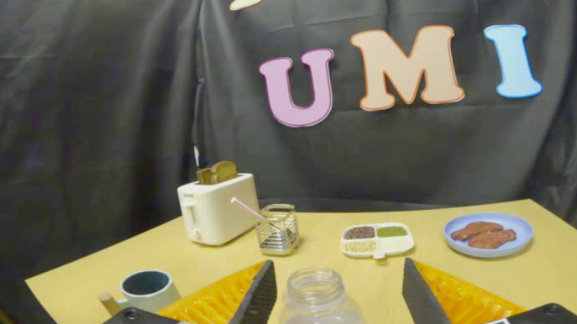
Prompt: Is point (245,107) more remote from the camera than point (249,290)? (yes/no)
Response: yes

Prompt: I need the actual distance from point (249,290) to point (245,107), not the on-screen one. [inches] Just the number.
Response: 42.4

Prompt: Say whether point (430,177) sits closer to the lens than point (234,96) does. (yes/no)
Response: yes

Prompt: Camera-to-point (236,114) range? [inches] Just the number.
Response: 45.5

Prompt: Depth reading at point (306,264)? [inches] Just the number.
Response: 19.1

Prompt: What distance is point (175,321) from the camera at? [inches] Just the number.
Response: 3.0

